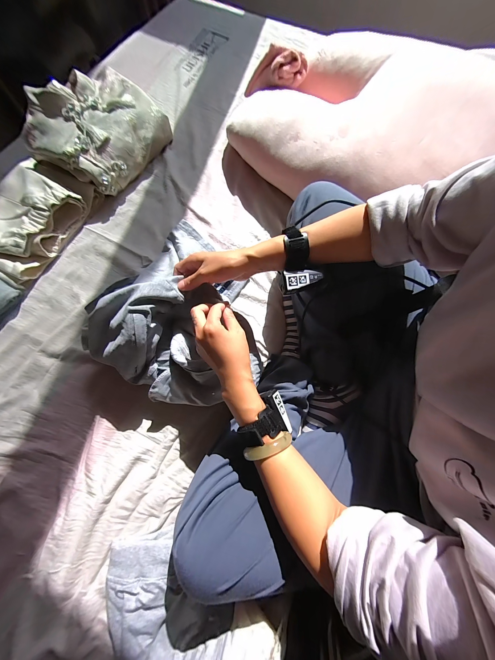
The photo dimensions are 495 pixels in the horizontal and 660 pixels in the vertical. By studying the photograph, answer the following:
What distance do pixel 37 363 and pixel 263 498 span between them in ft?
1.67

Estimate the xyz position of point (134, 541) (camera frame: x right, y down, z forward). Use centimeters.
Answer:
(-18.8, 35.0, 38.3)

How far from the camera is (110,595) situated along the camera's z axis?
0.35 meters

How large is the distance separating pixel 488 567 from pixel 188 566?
0.29m

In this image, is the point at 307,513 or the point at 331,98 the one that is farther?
the point at 331,98

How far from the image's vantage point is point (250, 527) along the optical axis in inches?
11.54

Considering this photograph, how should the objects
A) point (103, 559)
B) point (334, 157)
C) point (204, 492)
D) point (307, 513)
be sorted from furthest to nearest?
point (334, 157) → point (103, 559) → point (204, 492) → point (307, 513)

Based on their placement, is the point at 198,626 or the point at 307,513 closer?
the point at 307,513

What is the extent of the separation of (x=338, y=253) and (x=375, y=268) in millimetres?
79

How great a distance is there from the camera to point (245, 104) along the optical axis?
0.59 metres

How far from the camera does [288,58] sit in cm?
53.1

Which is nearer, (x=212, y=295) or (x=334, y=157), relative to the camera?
(x=212, y=295)

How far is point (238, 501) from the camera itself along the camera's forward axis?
307 millimetres

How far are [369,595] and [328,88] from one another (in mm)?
911

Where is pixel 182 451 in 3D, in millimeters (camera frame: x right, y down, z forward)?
(-121, 225, 430)

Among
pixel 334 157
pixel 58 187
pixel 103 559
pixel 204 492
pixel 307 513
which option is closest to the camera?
pixel 307 513

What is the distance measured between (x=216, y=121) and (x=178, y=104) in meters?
0.14

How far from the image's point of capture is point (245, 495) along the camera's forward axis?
311mm

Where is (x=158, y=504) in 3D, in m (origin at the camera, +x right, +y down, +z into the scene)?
(-0.156, 0.305, 0.404)

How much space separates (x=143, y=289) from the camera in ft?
1.18

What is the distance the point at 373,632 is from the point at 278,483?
0.13m

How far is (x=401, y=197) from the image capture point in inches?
12.42

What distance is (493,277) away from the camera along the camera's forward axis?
8.91 inches
